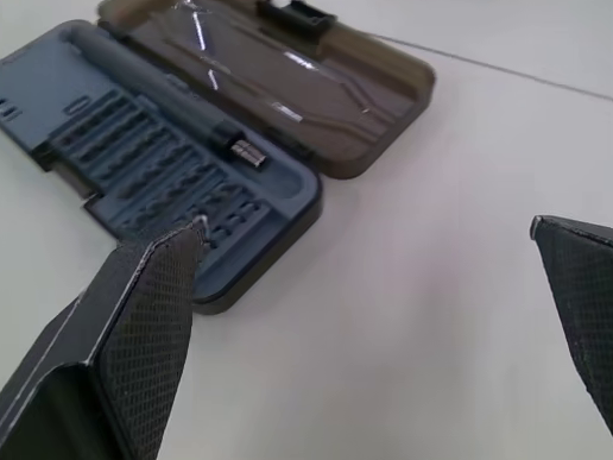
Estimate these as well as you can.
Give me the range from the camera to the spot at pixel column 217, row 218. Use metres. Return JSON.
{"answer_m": 0.186}
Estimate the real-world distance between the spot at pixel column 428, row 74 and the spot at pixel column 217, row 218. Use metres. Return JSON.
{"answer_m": 0.125}
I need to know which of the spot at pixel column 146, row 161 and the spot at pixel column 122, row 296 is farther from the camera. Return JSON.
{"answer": "spot at pixel column 146, row 161"}
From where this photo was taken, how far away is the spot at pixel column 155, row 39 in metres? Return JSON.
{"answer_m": 0.267}
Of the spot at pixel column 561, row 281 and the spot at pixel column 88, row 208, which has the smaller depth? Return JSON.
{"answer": "spot at pixel column 561, row 281"}
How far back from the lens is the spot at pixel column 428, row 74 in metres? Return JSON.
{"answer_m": 0.226}
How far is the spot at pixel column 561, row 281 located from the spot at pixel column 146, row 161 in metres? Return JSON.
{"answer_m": 0.170}
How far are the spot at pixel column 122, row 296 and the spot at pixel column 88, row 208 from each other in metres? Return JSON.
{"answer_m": 0.148}
